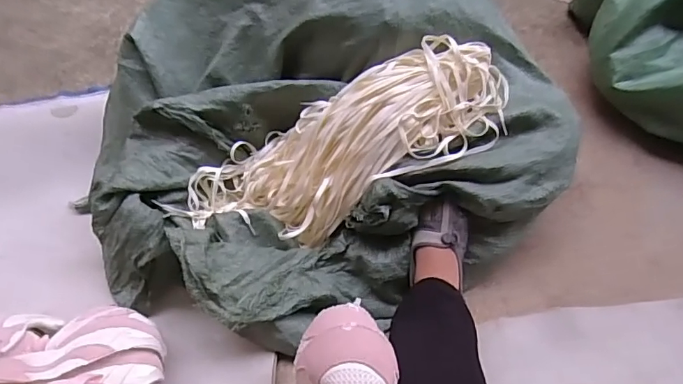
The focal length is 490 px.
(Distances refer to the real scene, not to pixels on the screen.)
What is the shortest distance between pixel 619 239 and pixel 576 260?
0.096 metres

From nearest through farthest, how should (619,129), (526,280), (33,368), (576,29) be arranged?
(33,368) < (526,280) < (619,129) < (576,29)

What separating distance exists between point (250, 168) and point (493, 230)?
1.363 ft

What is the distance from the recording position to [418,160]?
28.44 inches

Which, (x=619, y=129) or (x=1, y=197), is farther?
(x=619, y=129)

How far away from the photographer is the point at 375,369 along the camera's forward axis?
0.372 m

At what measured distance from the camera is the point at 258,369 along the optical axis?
2.350ft

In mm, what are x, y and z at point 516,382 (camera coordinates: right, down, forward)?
(271, 295, 765)

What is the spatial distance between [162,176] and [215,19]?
283 millimetres

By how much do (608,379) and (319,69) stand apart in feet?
2.114

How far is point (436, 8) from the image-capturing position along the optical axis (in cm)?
77.2

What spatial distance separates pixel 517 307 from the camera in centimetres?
83.6

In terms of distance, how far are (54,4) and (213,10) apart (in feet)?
2.367

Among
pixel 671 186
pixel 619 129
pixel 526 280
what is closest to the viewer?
pixel 526 280

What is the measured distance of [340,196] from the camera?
2.507ft

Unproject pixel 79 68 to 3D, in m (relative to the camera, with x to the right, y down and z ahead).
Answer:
(-0.607, -0.285, 1.124)

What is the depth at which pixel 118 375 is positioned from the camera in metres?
0.601

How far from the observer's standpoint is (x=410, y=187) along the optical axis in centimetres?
71.9

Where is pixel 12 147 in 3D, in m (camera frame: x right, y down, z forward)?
(-0.637, -0.086, 0.932)

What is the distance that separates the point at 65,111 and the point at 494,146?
0.823m

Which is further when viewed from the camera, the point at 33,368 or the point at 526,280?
the point at 526,280

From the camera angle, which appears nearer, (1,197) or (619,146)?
(1,197)

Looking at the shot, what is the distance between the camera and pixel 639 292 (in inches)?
33.34
